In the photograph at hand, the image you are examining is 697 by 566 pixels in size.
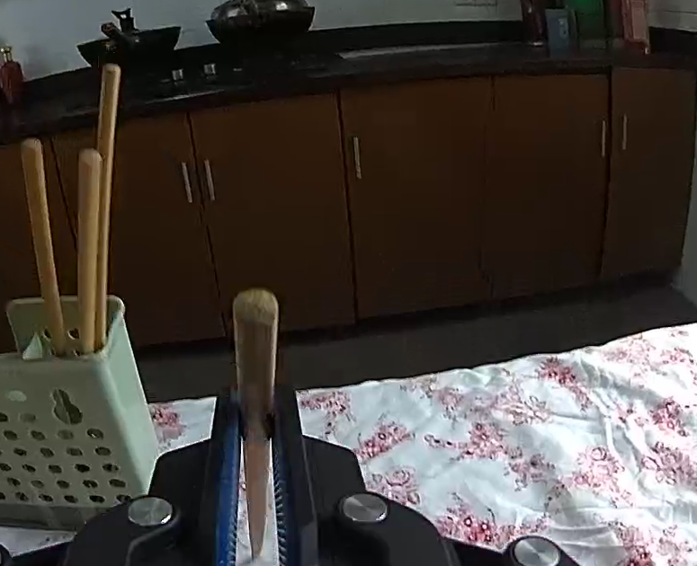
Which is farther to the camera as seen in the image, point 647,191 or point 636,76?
point 647,191

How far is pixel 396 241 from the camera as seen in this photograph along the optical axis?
1.541 m

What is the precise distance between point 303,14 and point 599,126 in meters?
0.913

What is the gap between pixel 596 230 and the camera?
161.5cm

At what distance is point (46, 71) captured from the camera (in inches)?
66.05

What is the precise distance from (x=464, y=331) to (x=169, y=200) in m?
0.935

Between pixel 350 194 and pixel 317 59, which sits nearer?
pixel 350 194

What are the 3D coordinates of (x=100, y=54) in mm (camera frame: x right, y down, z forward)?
(-689, -656, 1370)

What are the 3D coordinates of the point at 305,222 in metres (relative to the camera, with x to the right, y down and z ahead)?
(-0.114, -0.162, 1.479)

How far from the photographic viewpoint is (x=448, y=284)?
5.344 ft

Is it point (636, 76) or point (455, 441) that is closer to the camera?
point (455, 441)

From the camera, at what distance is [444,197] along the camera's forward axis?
1500 millimetres

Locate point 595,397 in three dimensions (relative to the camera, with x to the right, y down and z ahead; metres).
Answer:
(0.204, 0.093, 0.416)

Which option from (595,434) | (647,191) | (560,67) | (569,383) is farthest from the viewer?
(647,191)

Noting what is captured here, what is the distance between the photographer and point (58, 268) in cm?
142.3

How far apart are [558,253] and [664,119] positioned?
55.6cm

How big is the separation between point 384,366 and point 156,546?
4.869 feet

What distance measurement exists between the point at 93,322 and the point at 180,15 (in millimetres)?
1782

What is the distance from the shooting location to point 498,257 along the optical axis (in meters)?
1.610

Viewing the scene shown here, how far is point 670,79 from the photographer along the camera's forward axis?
1.428 metres

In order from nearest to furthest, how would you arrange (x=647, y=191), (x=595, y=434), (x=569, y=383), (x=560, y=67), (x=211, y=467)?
1. (x=211, y=467)
2. (x=595, y=434)
3. (x=569, y=383)
4. (x=560, y=67)
5. (x=647, y=191)

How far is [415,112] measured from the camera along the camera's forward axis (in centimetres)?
138.6

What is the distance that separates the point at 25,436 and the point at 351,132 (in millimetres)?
1232
